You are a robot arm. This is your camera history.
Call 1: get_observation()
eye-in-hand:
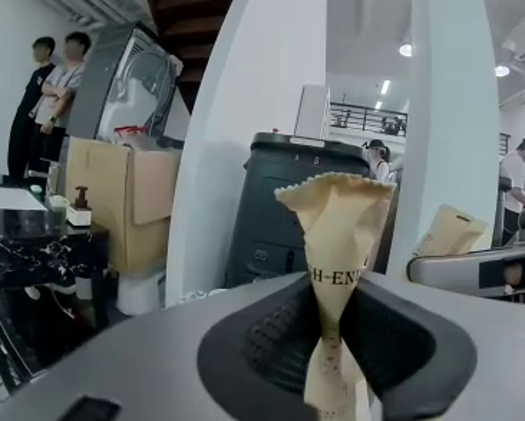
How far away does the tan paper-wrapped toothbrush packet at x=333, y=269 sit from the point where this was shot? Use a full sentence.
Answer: Judging by eye, the tan paper-wrapped toothbrush packet at x=333, y=269 is 8.6 cm from the camera.
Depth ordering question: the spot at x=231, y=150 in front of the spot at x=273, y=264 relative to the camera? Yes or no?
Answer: No.
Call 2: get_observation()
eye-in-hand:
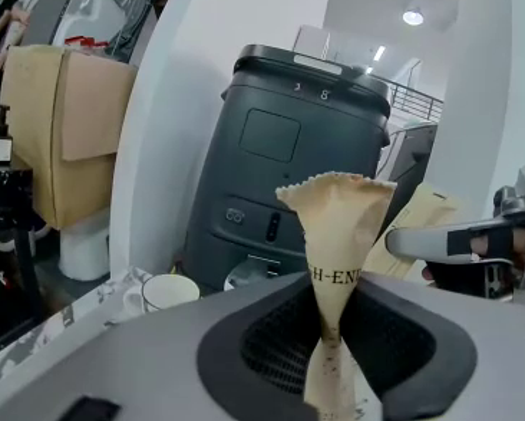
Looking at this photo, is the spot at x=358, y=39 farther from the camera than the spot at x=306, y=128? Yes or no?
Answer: Yes.
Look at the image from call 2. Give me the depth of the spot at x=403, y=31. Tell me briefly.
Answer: The depth of the spot at x=403, y=31 is 328.0 cm.
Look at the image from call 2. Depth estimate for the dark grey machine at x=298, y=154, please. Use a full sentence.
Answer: Relative to the camera, the dark grey machine at x=298, y=154 sits at a depth of 57.4 cm.
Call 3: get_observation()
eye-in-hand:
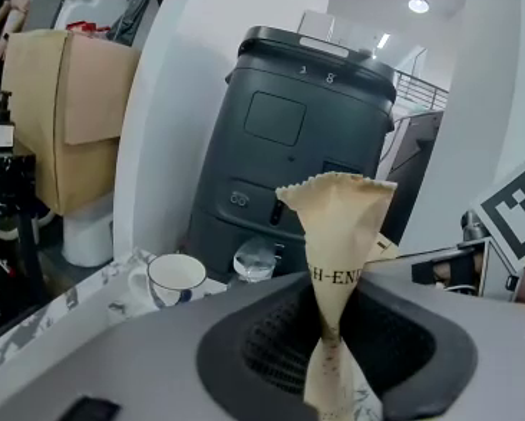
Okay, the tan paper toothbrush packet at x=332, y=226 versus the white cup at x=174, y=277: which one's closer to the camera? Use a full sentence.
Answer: The nearer to the camera, of the tan paper toothbrush packet at x=332, y=226 and the white cup at x=174, y=277, is the tan paper toothbrush packet.
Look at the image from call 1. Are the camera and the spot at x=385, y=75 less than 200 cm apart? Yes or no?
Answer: No.
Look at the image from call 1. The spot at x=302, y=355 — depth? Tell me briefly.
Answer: The spot at x=302, y=355 sits 9.5 cm from the camera.
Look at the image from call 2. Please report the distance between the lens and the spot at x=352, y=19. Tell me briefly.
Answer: The scene depth at the spot at x=352, y=19 is 358.5 cm.
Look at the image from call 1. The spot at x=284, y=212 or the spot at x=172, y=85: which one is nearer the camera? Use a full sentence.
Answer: Out of the spot at x=284, y=212 and the spot at x=172, y=85, closest to the camera is the spot at x=284, y=212.
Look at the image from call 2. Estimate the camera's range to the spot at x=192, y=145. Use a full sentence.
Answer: Along the camera's viewing axis, the spot at x=192, y=145 is 83.6 cm out.
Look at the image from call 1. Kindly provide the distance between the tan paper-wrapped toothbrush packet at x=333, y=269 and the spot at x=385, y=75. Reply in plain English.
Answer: Straight-line distance, the tan paper-wrapped toothbrush packet at x=333, y=269 to the spot at x=385, y=75: 606.9 cm.
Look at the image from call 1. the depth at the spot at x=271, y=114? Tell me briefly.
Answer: The spot at x=271, y=114 is at a depth of 142.1 cm.
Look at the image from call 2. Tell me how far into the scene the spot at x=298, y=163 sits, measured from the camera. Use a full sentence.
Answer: The picture puts the spot at x=298, y=163 at a depth of 58.1 cm.
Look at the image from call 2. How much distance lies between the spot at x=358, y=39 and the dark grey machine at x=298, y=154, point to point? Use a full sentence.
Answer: The spot at x=358, y=39 and the dark grey machine at x=298, y=154 sit about 561.7 cm from each other.
